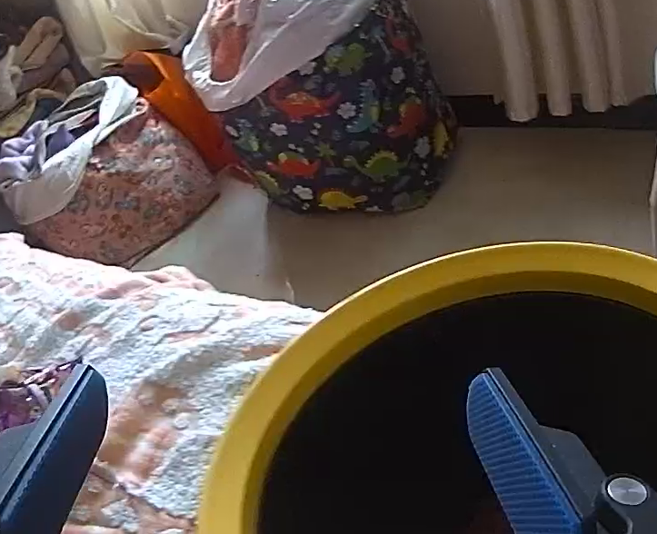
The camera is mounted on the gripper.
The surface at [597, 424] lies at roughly 0.309 meters from the camera.
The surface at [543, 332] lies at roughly 0.303 meters from the camera.
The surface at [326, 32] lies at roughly 0.999 meters from the camera.
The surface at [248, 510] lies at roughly 0.230 meters from the camera.
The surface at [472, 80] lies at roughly 1.320 meters from the camera.
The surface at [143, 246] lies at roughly 1.469 meters from the camera.
